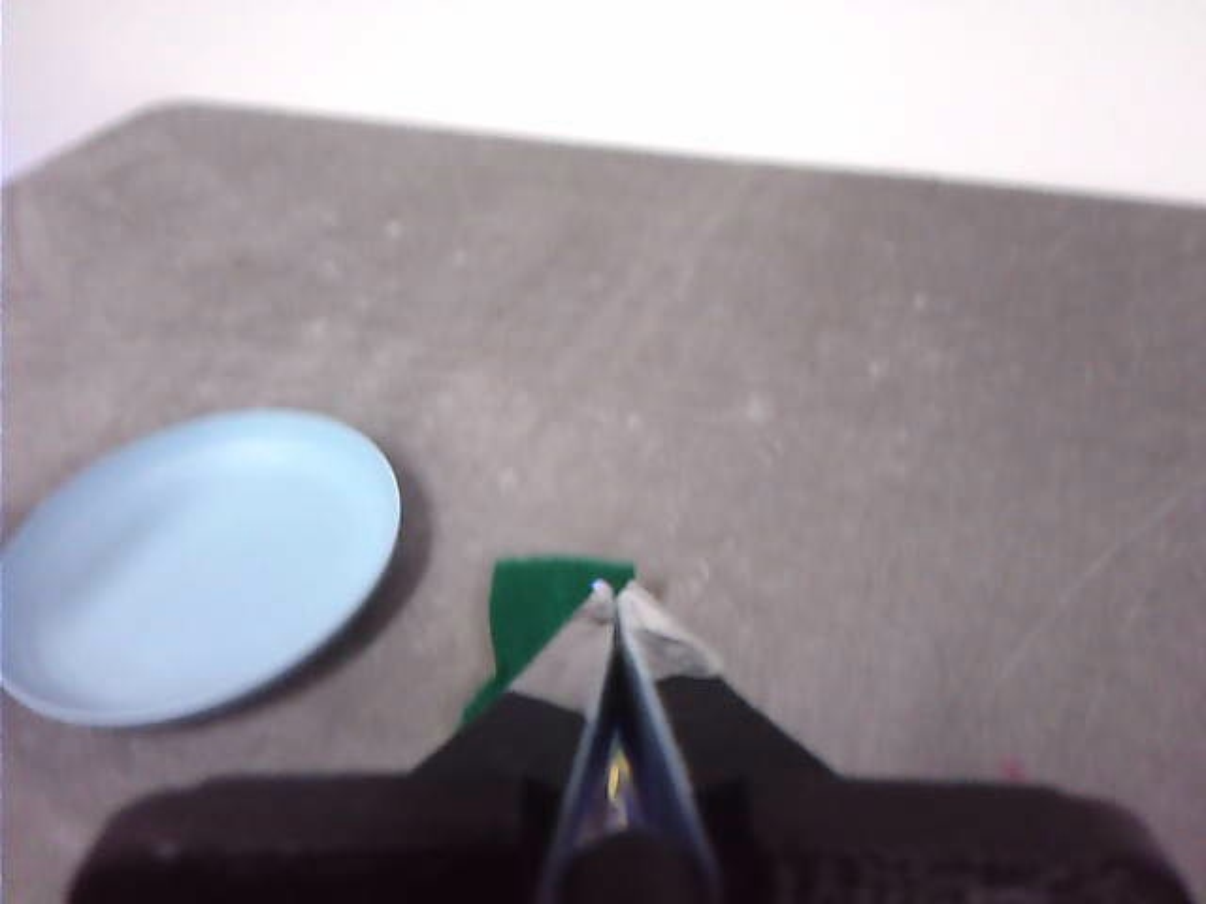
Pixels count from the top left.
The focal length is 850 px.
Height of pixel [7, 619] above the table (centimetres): 2.0
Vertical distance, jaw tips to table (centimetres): 23.5
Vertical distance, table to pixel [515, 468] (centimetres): 0.0
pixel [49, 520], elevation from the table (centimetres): 2.2
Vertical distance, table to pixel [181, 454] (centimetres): 1.6
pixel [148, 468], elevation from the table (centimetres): 1.6
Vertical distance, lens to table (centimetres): 34.5
